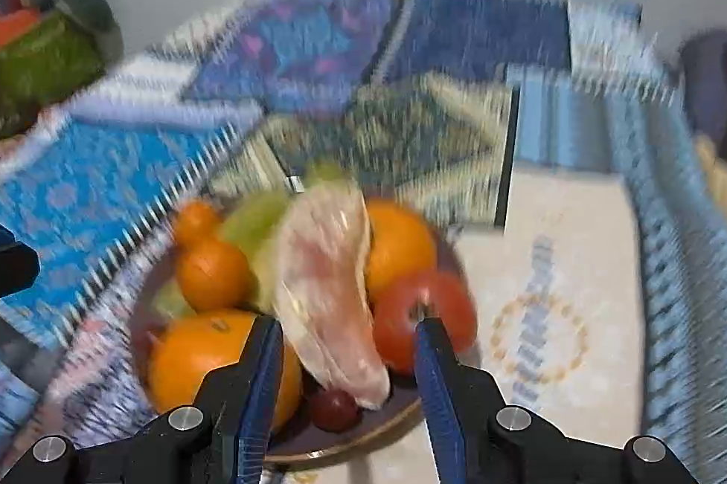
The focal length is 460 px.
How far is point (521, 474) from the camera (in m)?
0.063
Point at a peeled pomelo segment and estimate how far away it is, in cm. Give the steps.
Pixel: (322, 243)
Opposite edges: (311, 187), (337, 388)
Apparent size = sqrt((337 - 311)^2 + (388 - 187)^2) = 203 px
Actual size: about 9.8 cm
Depth = focal length * actual size / apparent size = 460 * 9.8 / 203 = 22.2 cm
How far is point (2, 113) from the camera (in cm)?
119.7
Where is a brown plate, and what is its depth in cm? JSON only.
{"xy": [302, 441], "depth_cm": 19.1}
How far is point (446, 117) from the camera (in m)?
0.386
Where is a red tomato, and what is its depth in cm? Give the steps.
Pixel: (426, 294)
Opposite edges: (374, 338), (470, 298)
Apparent size = sqrt((470 - 374)^2 + (338 - 298)^2) = 104 px
Actual size: about 4.6 cm
Depth = focal length * actual size / apparent size = 460 * 4.6 / 104 = 20.3 cm
